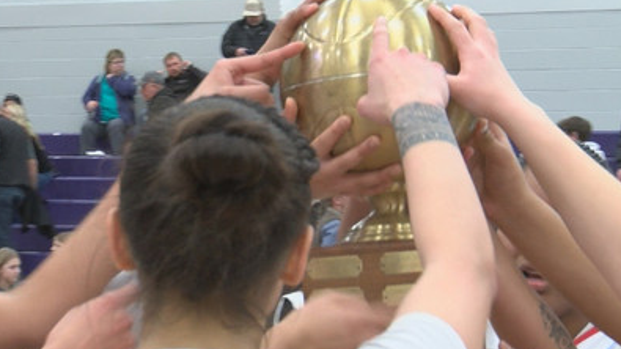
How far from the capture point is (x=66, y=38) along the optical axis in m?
12.0

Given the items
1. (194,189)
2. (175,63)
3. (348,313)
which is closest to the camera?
(194,189)

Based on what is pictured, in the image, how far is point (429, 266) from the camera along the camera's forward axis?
1.35m

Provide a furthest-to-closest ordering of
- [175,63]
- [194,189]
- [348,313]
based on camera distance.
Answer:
[175,63] > [348,313] > [194,189]

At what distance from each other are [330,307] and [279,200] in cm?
27

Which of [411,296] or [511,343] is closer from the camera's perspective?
[411,296]

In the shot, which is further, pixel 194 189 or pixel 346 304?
pixel 346 304

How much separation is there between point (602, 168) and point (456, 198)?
37 centimetres

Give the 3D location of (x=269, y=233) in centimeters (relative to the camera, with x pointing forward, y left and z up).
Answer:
(132, 5, -6)

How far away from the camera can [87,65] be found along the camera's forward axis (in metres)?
12.0

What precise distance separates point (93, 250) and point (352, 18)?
511 mm

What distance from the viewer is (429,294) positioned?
1.32 m

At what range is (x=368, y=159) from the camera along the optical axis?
1686 mm

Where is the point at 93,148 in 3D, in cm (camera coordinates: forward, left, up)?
(1127, 205, 24)

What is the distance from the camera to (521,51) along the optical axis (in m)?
11.0

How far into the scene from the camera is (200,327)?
52.1 inches

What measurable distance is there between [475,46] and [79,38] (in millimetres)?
10699

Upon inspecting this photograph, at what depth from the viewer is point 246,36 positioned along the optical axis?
992 centimetres

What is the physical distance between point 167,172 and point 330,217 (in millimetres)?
1669

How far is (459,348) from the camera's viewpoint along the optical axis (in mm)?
1290

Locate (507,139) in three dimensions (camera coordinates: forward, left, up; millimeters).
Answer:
(1825, -298, 54)

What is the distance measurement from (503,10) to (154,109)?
9.50 meters

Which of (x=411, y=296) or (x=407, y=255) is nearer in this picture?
(x=411, y=296)
